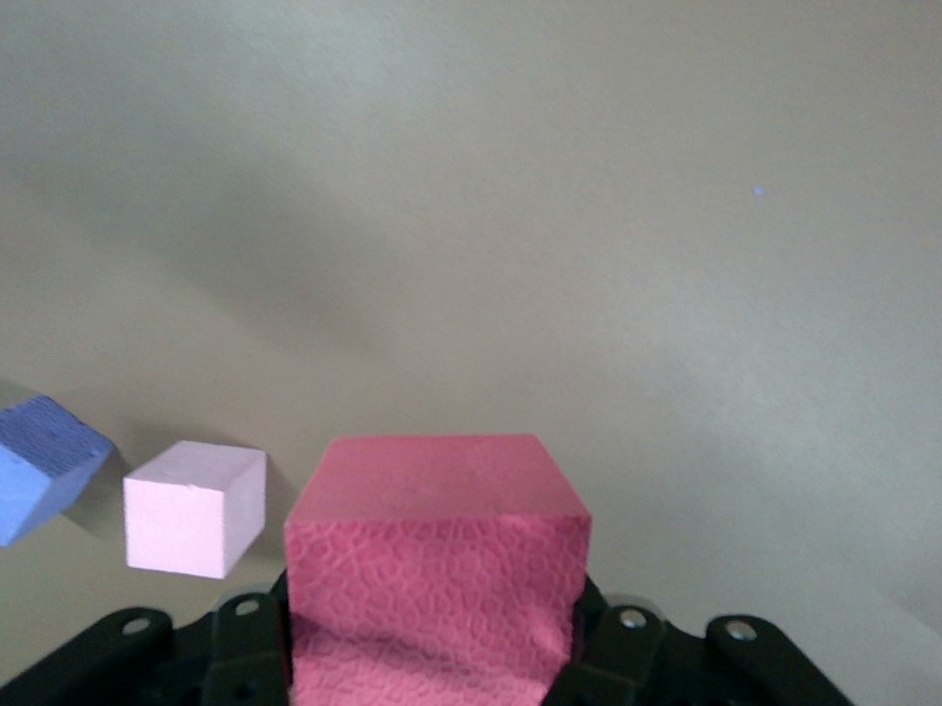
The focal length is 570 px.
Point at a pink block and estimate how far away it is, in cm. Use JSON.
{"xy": [196, 508], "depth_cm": 33.3}
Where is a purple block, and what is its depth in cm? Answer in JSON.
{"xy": [37, 466], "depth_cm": 34.0}
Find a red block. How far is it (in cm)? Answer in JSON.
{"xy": [433, 561], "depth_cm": 10.8}
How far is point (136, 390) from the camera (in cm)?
38.5
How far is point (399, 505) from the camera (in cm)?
11.3
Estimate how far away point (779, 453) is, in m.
0.378
